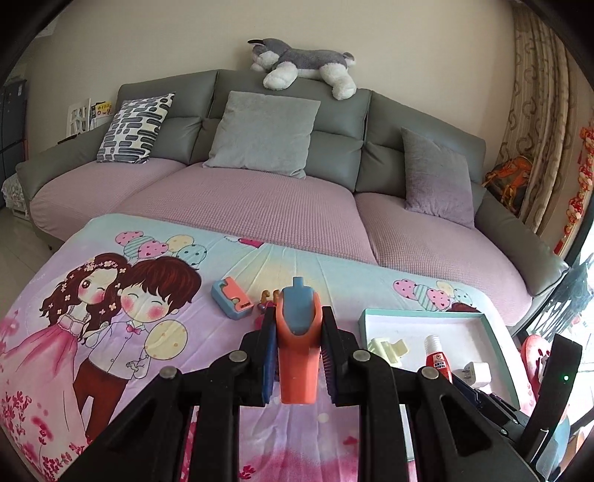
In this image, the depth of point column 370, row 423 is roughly 4.9 centimeters.
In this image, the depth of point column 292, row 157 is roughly 81.5 centimeters.
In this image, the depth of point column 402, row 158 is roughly 90.2 centimeters.
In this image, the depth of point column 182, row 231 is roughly 45.1 centimeters.
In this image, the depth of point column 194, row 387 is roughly 6.7 centimeters.
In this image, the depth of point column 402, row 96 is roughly 94.6 centimeters.
